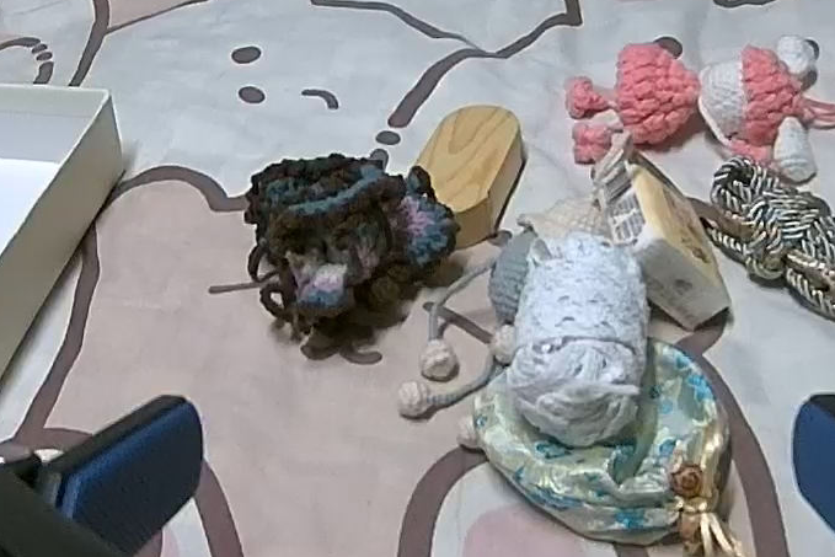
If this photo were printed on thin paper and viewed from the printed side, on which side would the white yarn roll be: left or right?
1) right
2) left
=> 1) right
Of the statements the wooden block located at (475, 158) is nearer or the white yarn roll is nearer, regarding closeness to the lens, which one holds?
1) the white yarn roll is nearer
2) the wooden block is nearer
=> 1) the white yarn roll is nearer
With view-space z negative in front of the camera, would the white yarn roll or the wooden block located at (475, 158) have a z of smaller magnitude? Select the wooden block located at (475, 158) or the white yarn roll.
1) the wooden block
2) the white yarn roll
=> 2) the white yarn roll
